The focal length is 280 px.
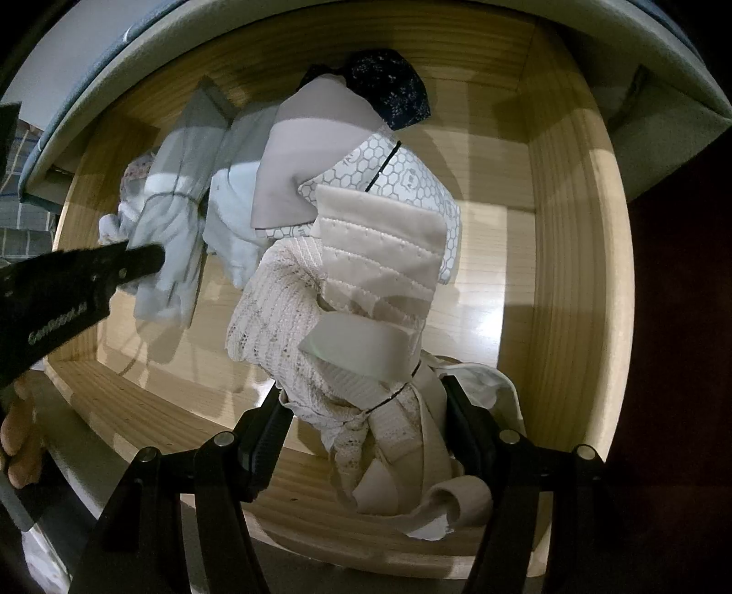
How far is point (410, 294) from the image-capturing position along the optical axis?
8.3 cm

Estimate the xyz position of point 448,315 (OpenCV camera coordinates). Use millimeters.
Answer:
(43, 3, 142)

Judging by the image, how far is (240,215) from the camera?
13.9 cm

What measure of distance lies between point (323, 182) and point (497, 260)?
9.9cm

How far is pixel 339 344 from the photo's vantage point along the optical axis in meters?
0.080

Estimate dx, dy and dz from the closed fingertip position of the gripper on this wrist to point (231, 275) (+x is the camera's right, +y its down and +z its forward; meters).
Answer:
(-0.083, -0.057, 0.030)

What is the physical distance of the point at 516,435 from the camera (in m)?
0.071

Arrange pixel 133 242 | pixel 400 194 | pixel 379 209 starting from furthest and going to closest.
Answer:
pixel 133 242
pixel 400 194
pixel 379 209

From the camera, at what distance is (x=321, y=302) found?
0.090 m

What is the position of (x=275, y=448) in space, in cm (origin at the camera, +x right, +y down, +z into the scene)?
(-2.9, 4.5, 8.0)

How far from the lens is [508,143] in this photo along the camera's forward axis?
0.453 ft

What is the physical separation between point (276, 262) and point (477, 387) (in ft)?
0.322

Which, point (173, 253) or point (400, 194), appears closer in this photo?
point (400, 194)

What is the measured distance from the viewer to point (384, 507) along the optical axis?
6.8 cm

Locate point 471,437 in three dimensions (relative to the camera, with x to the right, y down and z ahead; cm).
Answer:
(3.2, 3.8, 7.4)

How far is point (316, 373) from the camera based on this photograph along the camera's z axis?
3.28 inches

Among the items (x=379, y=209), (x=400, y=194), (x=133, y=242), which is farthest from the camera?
(x=133, y=242)

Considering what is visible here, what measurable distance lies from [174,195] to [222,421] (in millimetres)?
156

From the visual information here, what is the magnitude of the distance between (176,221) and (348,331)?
15.3 centimetres

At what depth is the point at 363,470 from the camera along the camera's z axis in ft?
0.255

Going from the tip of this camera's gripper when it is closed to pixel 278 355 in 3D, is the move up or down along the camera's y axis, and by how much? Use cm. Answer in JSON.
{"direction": "up", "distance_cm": 2.2}

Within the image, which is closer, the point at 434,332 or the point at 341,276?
the point at 341,276

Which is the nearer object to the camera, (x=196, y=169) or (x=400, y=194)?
(x=400, y=194)

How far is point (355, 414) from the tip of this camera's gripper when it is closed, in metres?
0.044

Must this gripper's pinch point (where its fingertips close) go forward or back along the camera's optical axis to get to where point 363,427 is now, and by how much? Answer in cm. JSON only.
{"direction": "back", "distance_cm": 4.5}

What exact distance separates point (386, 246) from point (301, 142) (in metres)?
0.053

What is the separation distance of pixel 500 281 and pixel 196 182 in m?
0.198
